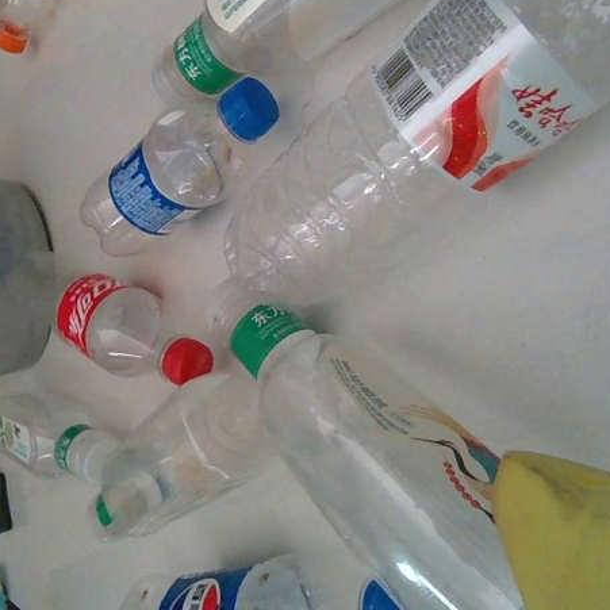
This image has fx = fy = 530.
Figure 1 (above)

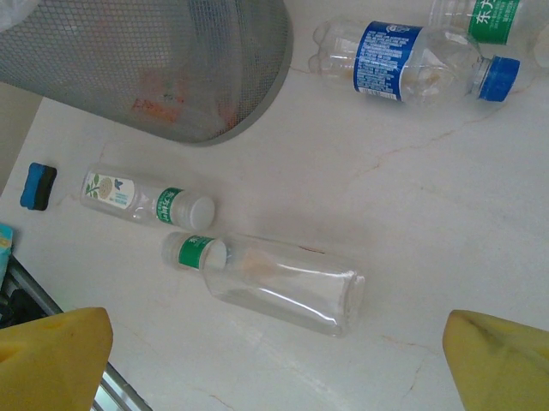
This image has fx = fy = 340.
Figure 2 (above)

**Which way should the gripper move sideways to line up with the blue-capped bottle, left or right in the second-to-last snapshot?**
Left.

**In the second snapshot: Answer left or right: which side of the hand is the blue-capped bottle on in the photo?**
Right.

